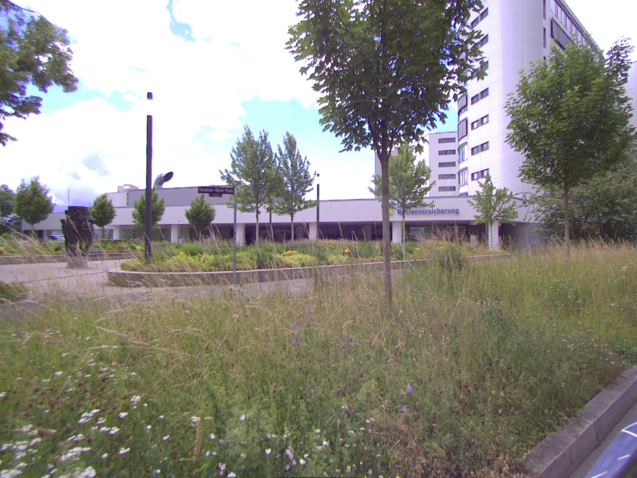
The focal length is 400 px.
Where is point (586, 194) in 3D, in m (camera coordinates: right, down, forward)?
(13.39, -2.15, 19.79)

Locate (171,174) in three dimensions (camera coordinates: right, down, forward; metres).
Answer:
(-24.78, -10.43, 66.27)

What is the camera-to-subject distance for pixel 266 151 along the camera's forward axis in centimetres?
2047

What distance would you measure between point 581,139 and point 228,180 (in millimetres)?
14969

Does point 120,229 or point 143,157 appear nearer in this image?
point 143,157

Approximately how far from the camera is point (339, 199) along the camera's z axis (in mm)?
44897

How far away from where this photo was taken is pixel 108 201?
3720 centimetres

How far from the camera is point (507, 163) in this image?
1805 inches

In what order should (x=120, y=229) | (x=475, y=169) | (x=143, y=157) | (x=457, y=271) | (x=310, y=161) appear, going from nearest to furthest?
(x=457, y=271)
(x=143, y=157)
(x=310, y=161)
(x=475, y=169)
(x=120, y=229)

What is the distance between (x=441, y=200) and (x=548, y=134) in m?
30.6

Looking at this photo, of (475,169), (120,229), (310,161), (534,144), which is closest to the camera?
(534,144)

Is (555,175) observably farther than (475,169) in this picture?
No

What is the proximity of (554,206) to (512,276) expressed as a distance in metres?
15.5

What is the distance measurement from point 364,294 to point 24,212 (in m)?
33.1

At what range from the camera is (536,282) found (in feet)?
23.1

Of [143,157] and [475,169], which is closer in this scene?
[143,157]

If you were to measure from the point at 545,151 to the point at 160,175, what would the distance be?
63.2 metres

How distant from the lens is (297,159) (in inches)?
926

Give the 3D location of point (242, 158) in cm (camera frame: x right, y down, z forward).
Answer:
(-380, -386, 1960)

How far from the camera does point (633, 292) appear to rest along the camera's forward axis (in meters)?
6.83

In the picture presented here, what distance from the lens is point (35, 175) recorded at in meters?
31.0

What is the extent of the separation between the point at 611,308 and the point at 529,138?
7.41 metres

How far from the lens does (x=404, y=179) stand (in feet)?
70.0
